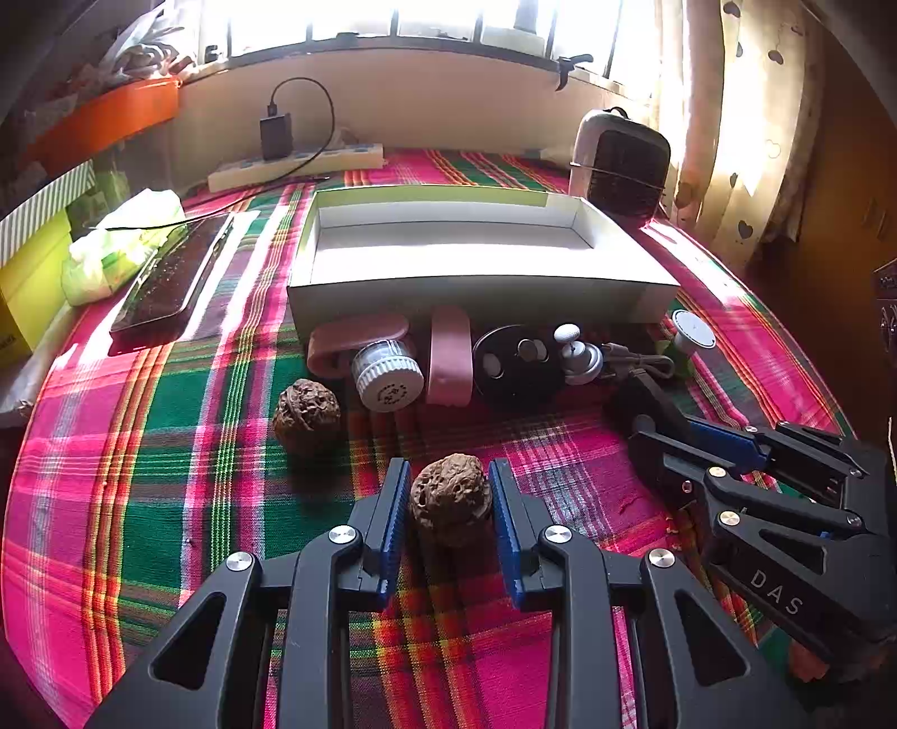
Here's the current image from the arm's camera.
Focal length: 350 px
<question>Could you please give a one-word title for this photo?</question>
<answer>Grasping</answer>
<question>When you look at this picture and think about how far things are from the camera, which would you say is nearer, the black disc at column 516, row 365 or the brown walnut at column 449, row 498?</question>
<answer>The brown walnut</answer>
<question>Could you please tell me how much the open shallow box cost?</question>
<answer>The photo can't tell.</answer>
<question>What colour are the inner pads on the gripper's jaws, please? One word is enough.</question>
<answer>Blue</answer>
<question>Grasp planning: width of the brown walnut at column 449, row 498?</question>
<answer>2.6 cm</answer>
